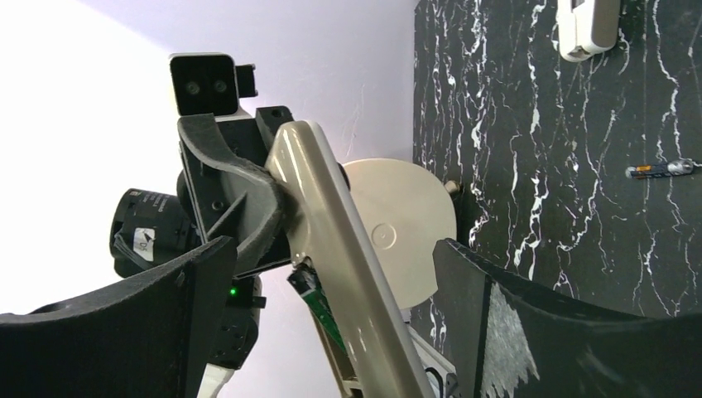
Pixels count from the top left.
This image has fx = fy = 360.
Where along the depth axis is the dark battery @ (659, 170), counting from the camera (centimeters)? 26.4 cm
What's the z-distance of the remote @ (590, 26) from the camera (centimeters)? 30.5 cm
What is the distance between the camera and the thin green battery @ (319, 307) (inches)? 5.4 in
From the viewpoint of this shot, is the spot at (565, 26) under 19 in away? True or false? true
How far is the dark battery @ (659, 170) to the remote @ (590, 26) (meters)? 0.136 m
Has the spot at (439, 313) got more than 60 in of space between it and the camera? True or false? false
